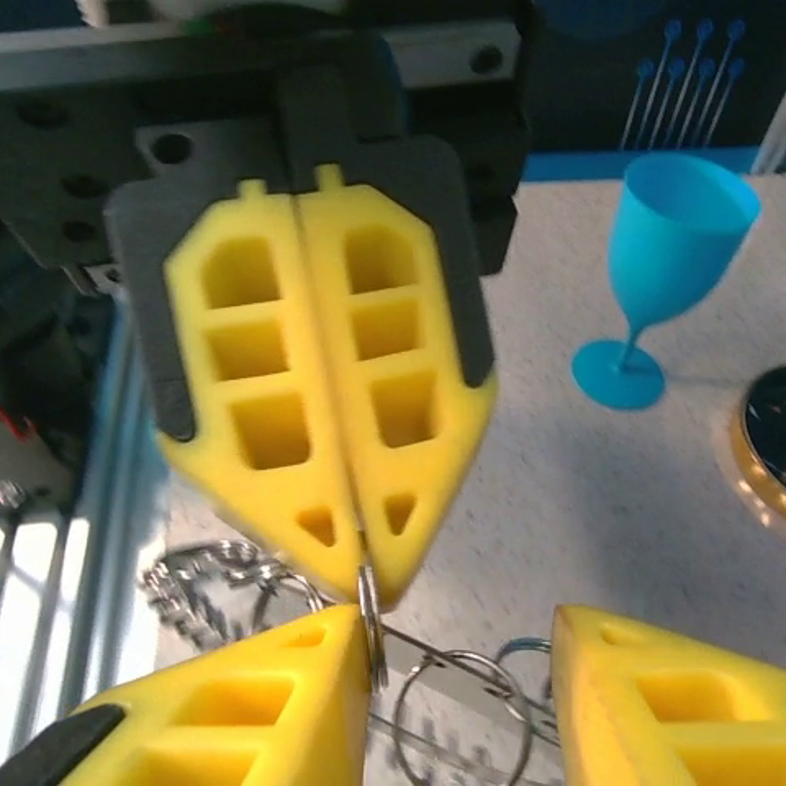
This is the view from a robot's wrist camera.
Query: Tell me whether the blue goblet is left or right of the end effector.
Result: Right.
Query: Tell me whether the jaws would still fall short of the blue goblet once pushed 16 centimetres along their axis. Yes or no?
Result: Yes.
